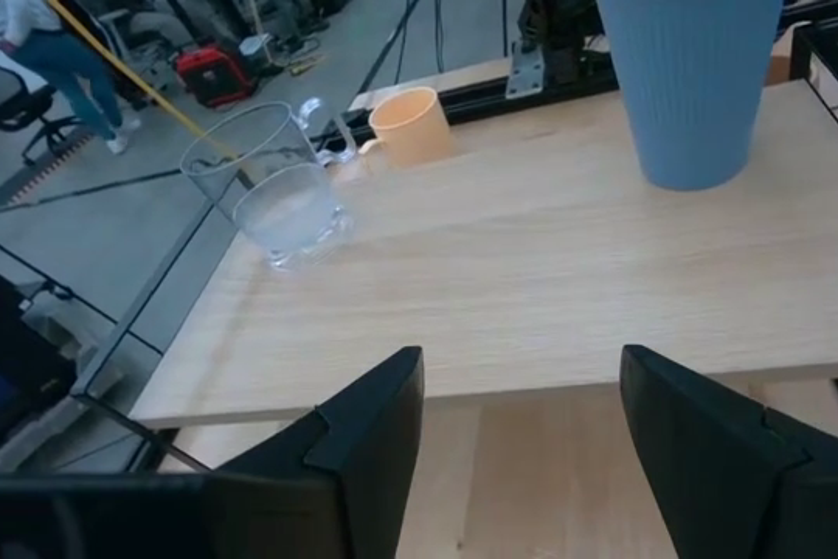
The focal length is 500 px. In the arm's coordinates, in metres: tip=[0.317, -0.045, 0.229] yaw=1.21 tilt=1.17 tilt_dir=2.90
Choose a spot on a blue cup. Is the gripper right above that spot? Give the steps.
Blue cup: pixel (689, 45)
Going straight down, the gripper lands at: (583, 529)
Error right in the image ~ 0.078 m
Error up in the image ~ 0.148 m
Image right, in the arm's axes = (cos(yaw), sin(yaw)) = (cos(1.21), sin(1.21)) = (0.353, 0.936)
Image up, in the arm's axes = (-sin(yaw), cos(yaw)) = (-0.936, 0.353)
Move = error right * image right + error up * image up = 0.078 * (0.353, 0.936) + 0.148 * (-0.936, 0.353) = (-0.111, 0.125) m
Target = tip + move = (0.317, -0.045) + (-0.111, 0.125) = (0.206, 0.080) m
Distance to move = sqrt((-0.111)**2 + 0.125**2) = 0.167 m
Lined up (within 0.02 m)? 0.167 >= 0.02, so no
